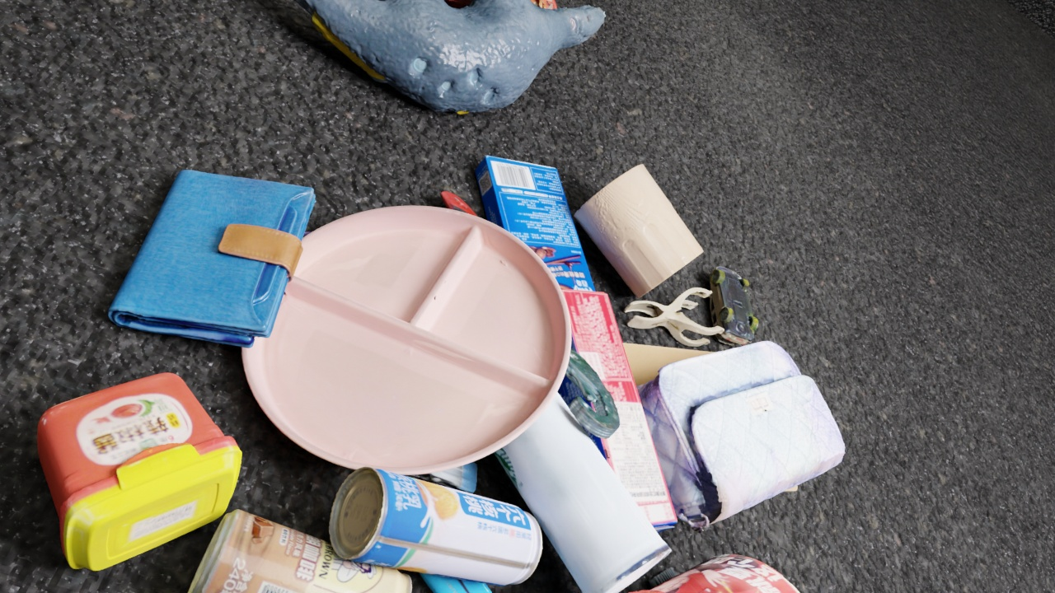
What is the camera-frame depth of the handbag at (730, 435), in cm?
67.3
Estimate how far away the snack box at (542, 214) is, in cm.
71.4
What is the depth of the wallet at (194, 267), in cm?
52.5
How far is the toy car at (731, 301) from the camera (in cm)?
80.3
